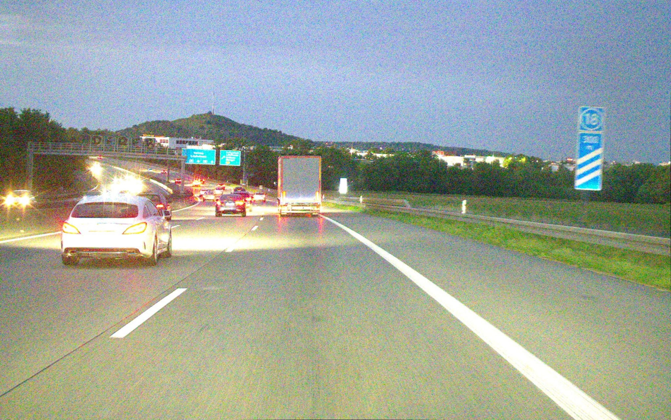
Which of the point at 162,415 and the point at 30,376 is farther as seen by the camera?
the point at 30,376

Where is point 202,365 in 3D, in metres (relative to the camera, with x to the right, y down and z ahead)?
(-1.16, 1.40, 10.61)

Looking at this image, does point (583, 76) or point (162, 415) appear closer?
point (162, 415)

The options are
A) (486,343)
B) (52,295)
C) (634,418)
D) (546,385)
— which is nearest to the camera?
(634,418)

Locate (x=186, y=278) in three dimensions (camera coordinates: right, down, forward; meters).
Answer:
(-2.57, 1.26, 21.01)

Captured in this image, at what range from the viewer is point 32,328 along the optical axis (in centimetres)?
1346

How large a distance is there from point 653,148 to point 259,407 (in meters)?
24.3

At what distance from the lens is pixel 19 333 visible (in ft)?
41.9

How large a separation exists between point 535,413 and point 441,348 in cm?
367

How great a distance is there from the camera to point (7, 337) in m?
12.4

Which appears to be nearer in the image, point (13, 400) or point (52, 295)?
point (13, 400)

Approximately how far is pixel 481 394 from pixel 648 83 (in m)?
23.6

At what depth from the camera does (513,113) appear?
104ft

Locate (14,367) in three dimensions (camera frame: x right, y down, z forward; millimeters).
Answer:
(-2748, 1386, 10334)

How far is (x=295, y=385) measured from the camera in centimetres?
952

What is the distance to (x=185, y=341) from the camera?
1223 centimetres

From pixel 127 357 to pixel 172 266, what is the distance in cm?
1336

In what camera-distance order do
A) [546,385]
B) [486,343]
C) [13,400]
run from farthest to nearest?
[486,343]
[546,385]
[13,400]

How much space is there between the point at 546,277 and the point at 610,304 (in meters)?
5.10

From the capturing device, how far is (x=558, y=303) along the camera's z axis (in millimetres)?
16621

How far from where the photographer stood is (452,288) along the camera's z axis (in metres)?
19.0

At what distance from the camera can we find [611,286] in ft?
64.3

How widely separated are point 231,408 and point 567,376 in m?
3.08
